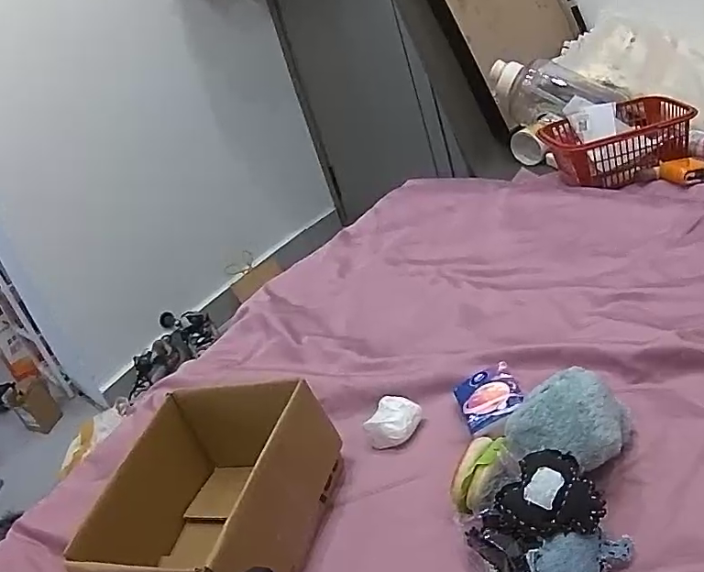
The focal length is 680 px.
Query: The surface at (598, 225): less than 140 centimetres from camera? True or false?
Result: True
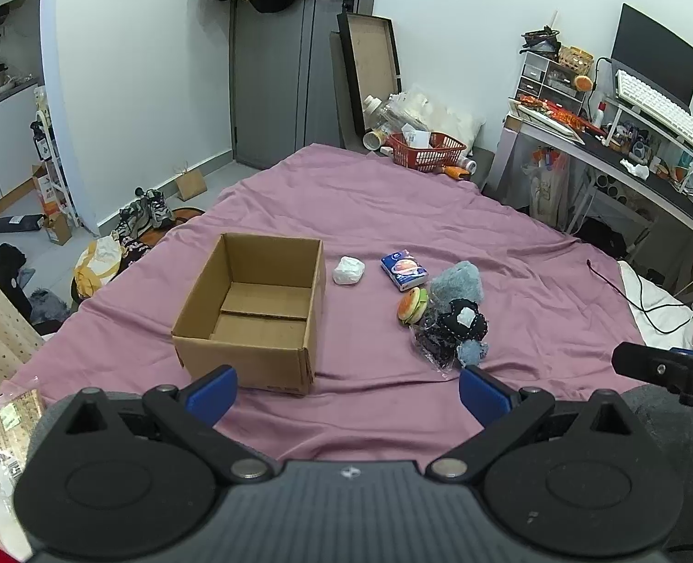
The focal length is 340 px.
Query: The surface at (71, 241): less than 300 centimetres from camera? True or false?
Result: True
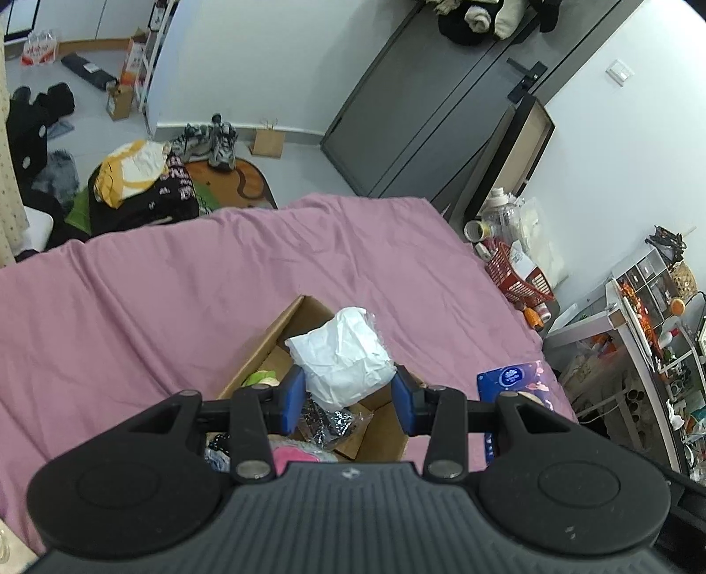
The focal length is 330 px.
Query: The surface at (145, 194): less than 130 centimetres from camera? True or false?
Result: True
